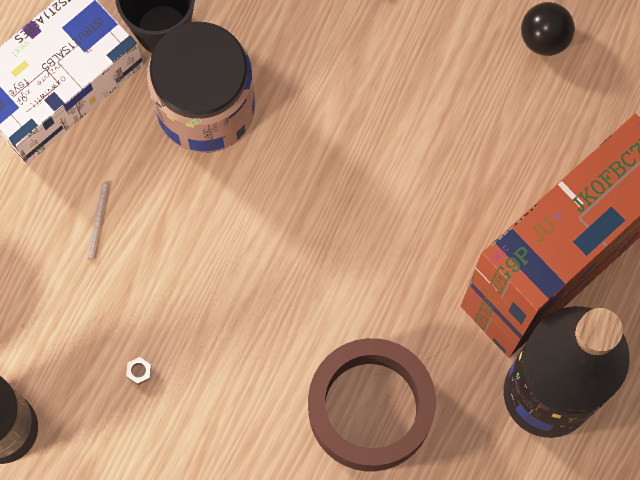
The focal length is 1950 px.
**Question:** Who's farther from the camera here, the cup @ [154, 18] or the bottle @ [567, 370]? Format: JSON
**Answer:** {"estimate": "cup"}

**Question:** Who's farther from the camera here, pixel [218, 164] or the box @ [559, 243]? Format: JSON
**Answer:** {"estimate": "pixel [218, 164]"}

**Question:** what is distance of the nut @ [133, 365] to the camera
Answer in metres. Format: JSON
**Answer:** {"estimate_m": 1.62}

